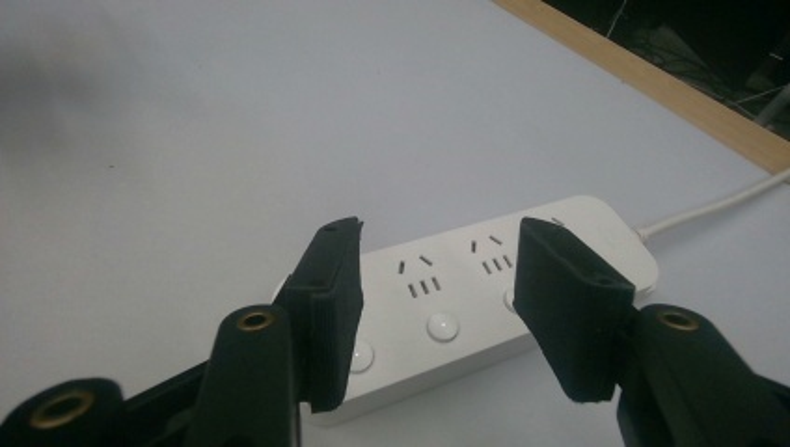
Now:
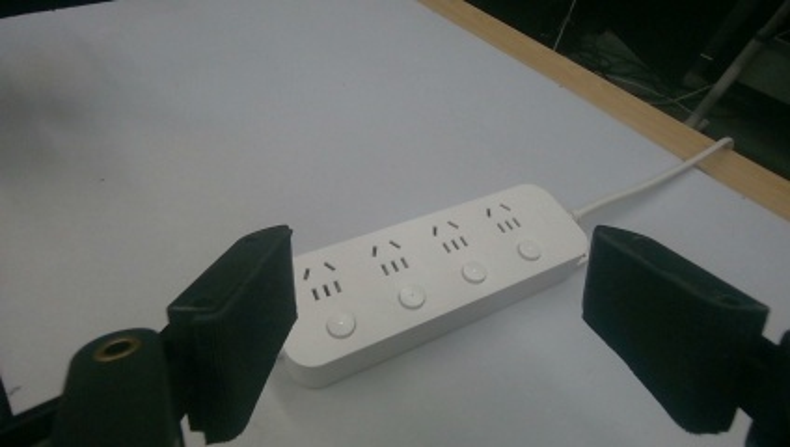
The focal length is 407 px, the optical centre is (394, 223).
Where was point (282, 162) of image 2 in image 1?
[304, 156]
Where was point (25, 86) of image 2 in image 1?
[43, 63]
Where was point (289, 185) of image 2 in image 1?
[310, 182]
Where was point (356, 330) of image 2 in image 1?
[374, 365]
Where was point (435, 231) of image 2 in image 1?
[473, 247]
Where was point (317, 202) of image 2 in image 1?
[340, 202]
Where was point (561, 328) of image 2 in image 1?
hidden
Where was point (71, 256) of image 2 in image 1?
[68, 250]
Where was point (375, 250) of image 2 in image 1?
[402, 266]
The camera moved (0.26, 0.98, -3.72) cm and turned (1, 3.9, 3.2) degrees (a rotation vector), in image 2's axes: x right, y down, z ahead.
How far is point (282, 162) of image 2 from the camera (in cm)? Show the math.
Same point in image 1: (304, 156)
Lens distortion: small
With the camera's turn undone = (304, 156) rotated by (-1, -3.9, -3.2) degrees = (271, 168)
Shift in x = 271 - 282 = -11 px
Pixels from centre = 271 - 394 = -123 px
Depth = (focal length * move right - pixels from centre * move ahead) / shift = (407 * 0.26 - (-123) * (-3.72)) / (-11) = (105.82 - 457.56) / (-11) = -351.74 / (-11) = 32.0 cm
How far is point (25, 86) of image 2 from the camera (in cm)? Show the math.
Same point in image 1: (43, 63)
Lens distortion: small
With the camera's turn undone = (43, 63) rotated by (-1, -3.9, -3.2) degrees = (-15, 83)
Shift in x = -15 - 25 = -40 px
Pixels from centre = -15 - 394 = -409 px
Depth = (focal length * move right - pixels from centre * move ahead) / shift = (407 * 0.26 - (-409) * (-3.72)) / (-40) = (105.82 - 1521.48) / (-40) = -1415.66 / (-40) = 35.4 cm
